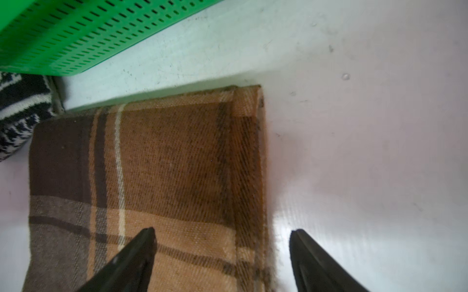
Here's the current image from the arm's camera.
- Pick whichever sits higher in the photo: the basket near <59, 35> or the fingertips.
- The basket near <59, 35>.
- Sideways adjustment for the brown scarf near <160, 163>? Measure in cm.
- Left by 5.7 cm.
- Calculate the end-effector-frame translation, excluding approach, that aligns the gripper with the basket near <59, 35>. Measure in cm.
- Left by 13.0 cm; up by 10.2 cm.
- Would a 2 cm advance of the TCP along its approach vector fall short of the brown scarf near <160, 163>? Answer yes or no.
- Yes.
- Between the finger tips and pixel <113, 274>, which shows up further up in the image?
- The finger tips.
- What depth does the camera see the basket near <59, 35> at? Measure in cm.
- 12.5 cm.
